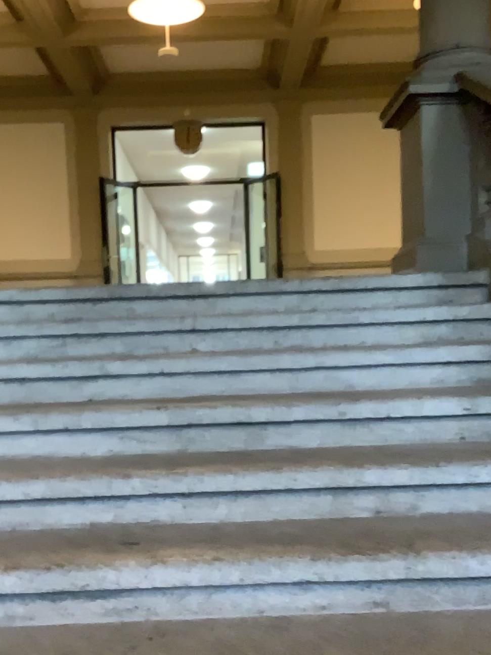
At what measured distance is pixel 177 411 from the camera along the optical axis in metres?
2.63

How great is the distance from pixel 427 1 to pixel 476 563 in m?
3.15

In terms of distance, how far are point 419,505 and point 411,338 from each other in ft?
3.37

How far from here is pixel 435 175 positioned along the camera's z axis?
407cm

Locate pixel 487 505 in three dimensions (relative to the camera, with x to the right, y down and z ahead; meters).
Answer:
(0.65, 0.48, 2.19)

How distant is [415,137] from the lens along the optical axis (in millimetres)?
4125

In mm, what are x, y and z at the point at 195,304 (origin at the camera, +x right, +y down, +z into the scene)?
(-213, -96, 3497)

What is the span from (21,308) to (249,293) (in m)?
1.00

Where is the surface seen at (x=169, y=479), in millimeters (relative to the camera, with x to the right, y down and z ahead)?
(-218, 435, 2303)

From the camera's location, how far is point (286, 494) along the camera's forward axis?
225cm

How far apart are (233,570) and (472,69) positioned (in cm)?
246

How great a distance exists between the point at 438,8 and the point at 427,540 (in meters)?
3.02

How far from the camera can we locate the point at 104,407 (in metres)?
2.65

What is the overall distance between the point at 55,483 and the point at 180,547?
19.2 inches

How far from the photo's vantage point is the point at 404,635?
1.75m

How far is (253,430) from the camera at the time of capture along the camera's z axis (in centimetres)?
254

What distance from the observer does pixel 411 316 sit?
3.21m

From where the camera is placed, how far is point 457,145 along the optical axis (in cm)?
396
